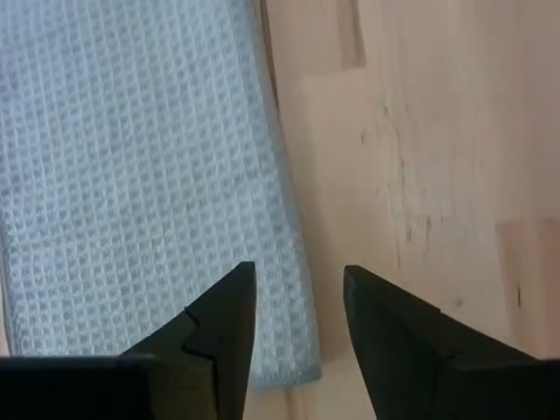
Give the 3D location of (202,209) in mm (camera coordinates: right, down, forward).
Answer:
(-39, 0, 188)

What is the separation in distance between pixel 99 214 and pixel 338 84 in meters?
0.140

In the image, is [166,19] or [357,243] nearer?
[357,243]

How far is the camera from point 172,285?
0.619 ft

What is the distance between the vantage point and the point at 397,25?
6.99 inches

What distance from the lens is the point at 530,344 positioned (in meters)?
0.161

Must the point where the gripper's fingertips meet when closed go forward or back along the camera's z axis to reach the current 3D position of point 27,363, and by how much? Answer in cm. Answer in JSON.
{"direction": "back", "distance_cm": 7.5}

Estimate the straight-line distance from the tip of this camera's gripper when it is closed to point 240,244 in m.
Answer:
0.077

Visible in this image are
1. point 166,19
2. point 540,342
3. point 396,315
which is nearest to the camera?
point 396,315

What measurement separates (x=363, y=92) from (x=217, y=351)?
0.149 metres

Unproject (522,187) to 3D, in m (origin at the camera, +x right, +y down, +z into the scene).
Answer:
(0.104, -0.010, 0.165)

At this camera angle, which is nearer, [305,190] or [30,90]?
[305,190]

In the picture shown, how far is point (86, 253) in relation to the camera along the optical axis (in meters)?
0.198

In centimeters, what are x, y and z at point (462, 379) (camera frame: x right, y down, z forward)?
(2.6, 2.4, 5.4)

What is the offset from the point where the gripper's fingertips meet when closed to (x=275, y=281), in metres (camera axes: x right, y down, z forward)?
(-0.008, 0.013, 0.068)

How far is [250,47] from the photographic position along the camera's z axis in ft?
0.614

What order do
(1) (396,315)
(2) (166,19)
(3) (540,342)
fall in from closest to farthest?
(1) (396,315)
(3) (540,342)
(2) (166,19)

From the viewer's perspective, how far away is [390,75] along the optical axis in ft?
0.581

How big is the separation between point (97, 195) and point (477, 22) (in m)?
0.203

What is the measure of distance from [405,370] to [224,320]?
0.035 m

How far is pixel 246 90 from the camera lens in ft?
0.606

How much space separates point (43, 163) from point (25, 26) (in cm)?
8.4

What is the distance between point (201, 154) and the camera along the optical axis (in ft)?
0.622

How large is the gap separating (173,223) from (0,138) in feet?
0.398

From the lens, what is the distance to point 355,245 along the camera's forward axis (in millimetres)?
176

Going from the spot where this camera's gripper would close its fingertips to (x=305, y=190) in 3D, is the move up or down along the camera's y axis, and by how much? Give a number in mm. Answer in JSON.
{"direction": "up", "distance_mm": 29}
